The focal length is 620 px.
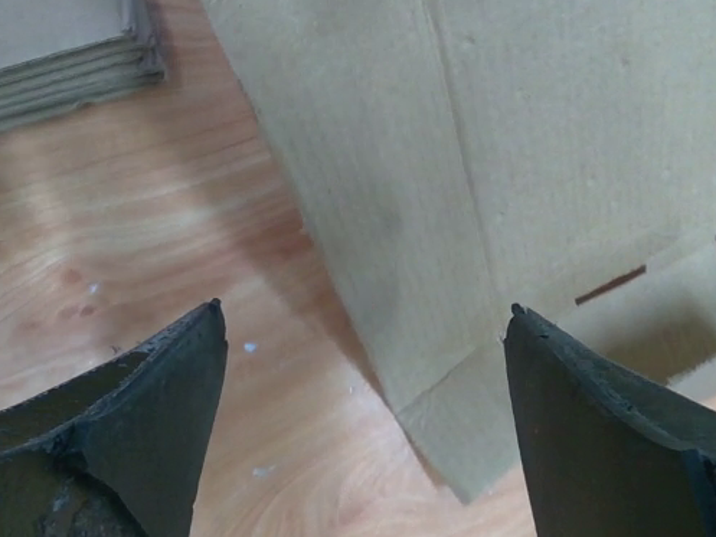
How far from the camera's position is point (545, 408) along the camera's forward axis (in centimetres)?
11.6

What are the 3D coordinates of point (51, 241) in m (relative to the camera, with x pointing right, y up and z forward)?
(-0.093, 0.008, 0.190)

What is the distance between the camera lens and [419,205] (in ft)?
0.573

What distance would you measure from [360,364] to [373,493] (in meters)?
0.043

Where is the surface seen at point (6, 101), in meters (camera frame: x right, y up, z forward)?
(-0.092, 0.044, 0.162)

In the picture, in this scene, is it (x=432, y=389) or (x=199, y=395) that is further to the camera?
(x=432, y=389)

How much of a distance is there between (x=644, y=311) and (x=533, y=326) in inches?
5.26

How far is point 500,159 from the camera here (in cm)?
17.7

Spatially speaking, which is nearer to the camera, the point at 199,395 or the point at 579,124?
the point at 199,395

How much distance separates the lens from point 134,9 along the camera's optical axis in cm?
15.6

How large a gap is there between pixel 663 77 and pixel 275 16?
0.388 feet

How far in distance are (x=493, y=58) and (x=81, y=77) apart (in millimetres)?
109

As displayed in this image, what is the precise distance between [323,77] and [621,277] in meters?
0.146

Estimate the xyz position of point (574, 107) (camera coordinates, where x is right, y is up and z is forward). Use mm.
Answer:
(62, 46, 175)

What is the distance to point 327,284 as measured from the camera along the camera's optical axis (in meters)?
0.212

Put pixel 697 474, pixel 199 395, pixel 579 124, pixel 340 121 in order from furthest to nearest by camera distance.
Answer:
pixel 579 124
pixel 340 121
pixel 199 395
pixel 697 474

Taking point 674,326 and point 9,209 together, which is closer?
point 9,209

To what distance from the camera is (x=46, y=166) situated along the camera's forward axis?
190 mm

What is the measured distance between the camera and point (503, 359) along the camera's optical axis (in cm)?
22.6

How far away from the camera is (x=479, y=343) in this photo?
22.2cm

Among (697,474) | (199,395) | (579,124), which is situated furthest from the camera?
(579,124)

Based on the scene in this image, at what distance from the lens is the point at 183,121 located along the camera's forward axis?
0.201m

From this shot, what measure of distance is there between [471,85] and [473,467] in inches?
5.25
